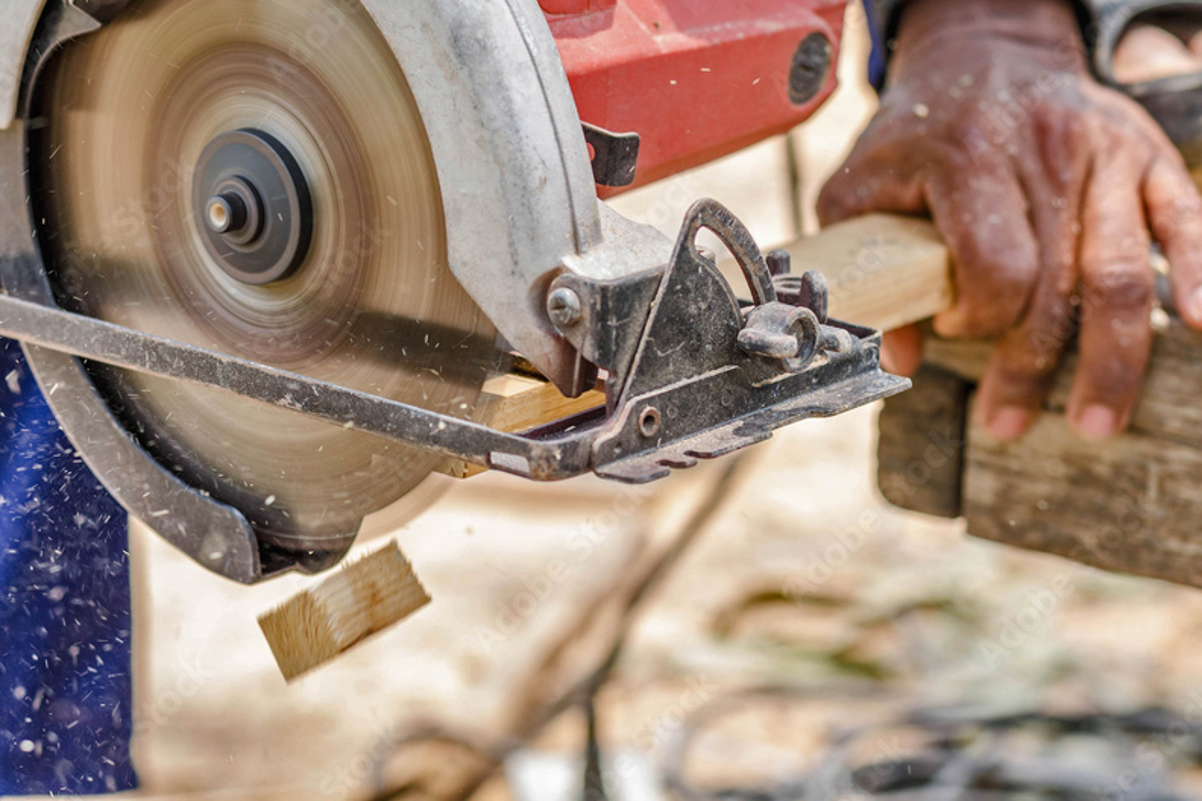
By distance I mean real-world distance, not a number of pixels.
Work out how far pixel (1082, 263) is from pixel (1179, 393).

approx. 2.4 inches

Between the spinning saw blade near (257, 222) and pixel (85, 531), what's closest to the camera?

the spinning saw blade near (257, 222)

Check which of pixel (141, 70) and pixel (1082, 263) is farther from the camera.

pixel (1082, 263)

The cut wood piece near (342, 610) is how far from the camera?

approx. 23.6 inches

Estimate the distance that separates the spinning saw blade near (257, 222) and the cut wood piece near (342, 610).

approx. 4.5 inches

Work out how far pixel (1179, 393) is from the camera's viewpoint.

approx. 29.8 inches

